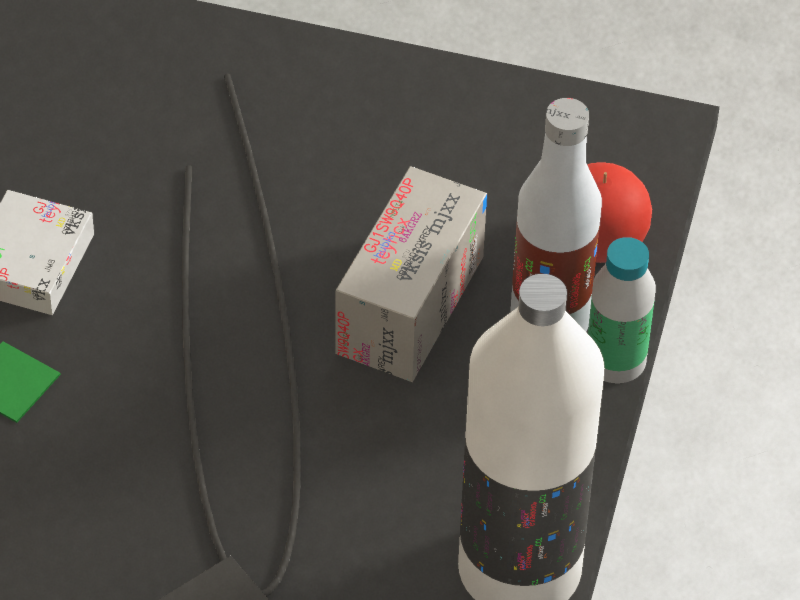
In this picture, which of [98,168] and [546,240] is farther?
[98,168]

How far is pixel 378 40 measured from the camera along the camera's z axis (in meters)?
2.543

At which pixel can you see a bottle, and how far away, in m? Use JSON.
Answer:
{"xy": [529, 450], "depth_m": 2.046}

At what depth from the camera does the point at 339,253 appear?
2404 mm

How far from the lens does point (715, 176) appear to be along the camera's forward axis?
3300mm

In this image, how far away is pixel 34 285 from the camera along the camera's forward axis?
7.693ft

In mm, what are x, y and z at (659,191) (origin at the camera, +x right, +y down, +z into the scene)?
(202, -85, 2448)

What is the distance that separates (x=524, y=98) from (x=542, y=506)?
0.508m

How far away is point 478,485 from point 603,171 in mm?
358

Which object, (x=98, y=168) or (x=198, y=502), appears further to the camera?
(x=98, y=168)

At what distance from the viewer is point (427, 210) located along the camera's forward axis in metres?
2.331

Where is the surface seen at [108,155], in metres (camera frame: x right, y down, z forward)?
(-0.229, -0.113, 2.462)

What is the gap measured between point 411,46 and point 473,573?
0.530 m

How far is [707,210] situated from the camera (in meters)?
3.271

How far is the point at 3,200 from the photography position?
2396 millimetres

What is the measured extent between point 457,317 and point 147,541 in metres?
0.304

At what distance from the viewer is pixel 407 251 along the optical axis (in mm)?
2307

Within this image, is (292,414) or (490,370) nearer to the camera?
(490,370)
